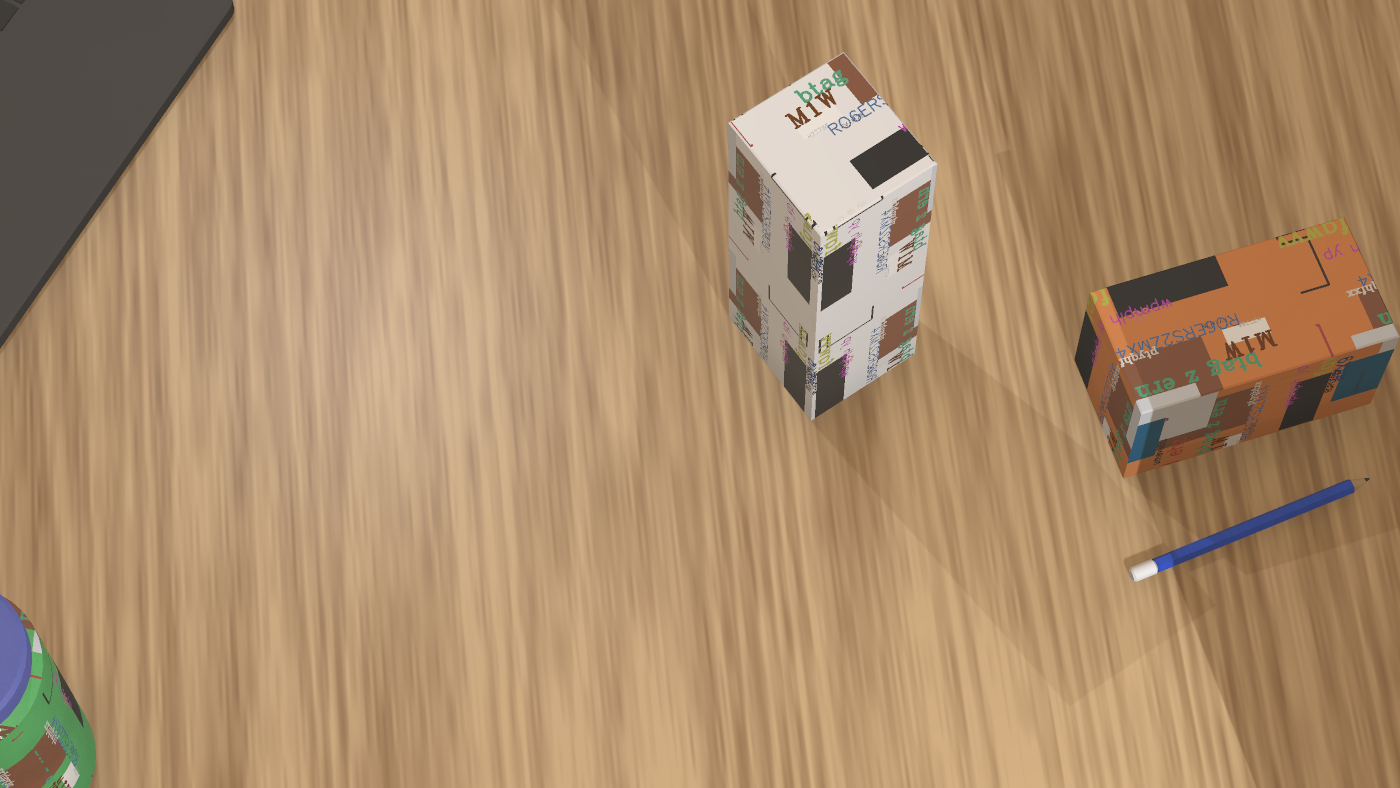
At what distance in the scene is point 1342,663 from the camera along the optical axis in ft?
4.882

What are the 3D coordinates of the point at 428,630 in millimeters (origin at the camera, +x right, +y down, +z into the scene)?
(-132, 115, 1500)

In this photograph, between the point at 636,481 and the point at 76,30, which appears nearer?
the point at 636,481

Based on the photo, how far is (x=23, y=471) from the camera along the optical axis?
1.538 m

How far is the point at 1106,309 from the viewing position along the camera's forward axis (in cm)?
148.3

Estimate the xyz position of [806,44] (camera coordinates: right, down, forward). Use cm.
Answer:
(5.6, -18.5, 163.8)

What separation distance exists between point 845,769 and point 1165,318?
0.867 ft

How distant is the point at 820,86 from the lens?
1399mm

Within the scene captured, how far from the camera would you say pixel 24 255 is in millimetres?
1576

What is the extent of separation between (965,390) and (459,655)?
0.939 feet

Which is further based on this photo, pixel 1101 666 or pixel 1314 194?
pixel 1314 194

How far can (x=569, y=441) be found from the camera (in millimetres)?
1542

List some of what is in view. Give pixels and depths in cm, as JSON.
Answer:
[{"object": "box", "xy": [1234, 346], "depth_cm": 147.4}]

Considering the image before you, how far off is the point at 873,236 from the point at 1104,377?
0.558 ft

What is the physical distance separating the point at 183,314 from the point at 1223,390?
524 mm

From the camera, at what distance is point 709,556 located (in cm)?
151.5

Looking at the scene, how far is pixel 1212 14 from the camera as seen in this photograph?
64.69 inches
